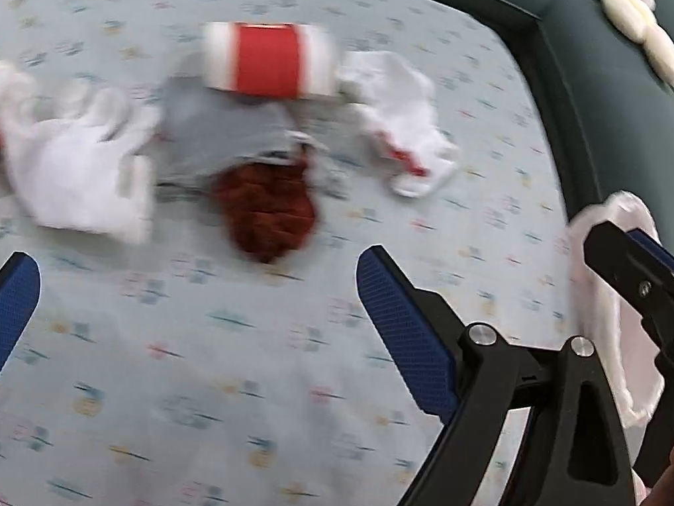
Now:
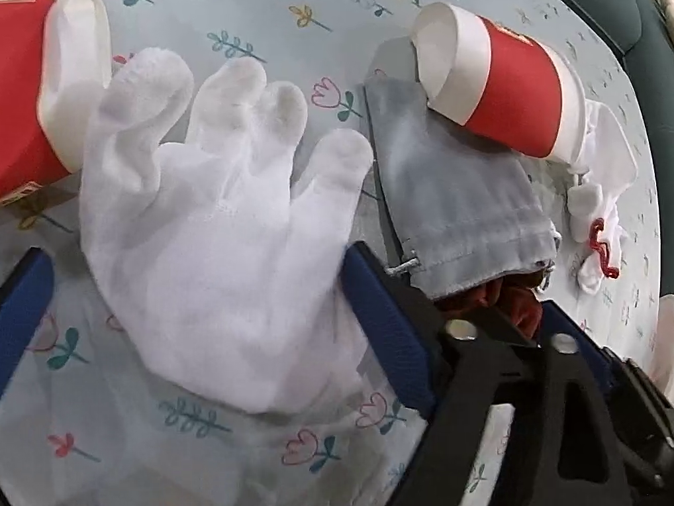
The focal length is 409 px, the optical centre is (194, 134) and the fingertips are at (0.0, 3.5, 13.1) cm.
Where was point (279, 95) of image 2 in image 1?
[105, 94]
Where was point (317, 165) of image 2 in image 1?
[129, 125]
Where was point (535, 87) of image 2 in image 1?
[275, 54]
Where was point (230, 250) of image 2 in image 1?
[72, 162]
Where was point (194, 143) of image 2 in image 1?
[58, 118]
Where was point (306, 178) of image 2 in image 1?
[122, 132]
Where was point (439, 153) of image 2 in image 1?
[214, 109]
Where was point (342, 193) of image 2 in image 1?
[135, 133]
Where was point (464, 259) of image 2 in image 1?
[214, 156]
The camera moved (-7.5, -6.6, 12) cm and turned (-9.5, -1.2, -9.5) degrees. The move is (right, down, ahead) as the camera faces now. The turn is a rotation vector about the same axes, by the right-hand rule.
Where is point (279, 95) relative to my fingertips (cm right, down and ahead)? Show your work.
Match in image 1: (105, 94)
Lens distortion: small
With the camera's turn undone = (105, 94) rotated by (9.5, 1.2, 9.5) degrees = (125, 10)
Disparity in x = 125 - 279 = -154 px
Pixels from centre = 125 - 194 = -69 px
Depth = (focal length × move right - pixels from centre × move ahead) / disparity = (409 × (-7.5) - (-69) × 12) / (-154) = (-3067.5 - (-828)) / (-154) = -2239.5 / (-154) = 14.5 cm
Right of the camera = (x - centre x) × depth / focal length = (279 - 194) × 14.5 / 409 = 3.0 cm
Down from the camera = (y - centre y) × depth / focal length = (95 - 134) × 14.5 / 409 = -1.4 cm
Offset = (right, down, depth) - fingertips = (3.0, -1.4, 14.5) - (0.0, 3.5, 13.1) = (3.0, -4.9, 1.4) cm
Between the fingers? no
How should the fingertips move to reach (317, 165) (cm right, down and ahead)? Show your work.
Match in image 1: (129, 125)
Lens distortion: small
With the camera's turn undone = (129, 125) rotated by (9.5, 1.2, 9.5) degrees = (145, 47)
Disparity in x = 145 - 317 = -172 px
Pixels from centre = 145 - 194 = -49 px
Depth = (focal length × move right - pixels from centre × move ahead) / disparity = (409 × (-7.5) - (-49) × 12) / (-172) = (-3067.5 - (-588)) / (-172) = -2479.5 / (-172) = 14.4 cm
Right of the camera ≈ 4.5 cm
Down from the camera ≈ 1.1 cm
Offset = (right, down, depth) - fingertips = (4.5, 1.1, 14.4) - (0.0, 3.5, 13.1) = (4.5, -2.4, 1.3) cm
Between the fingers? no
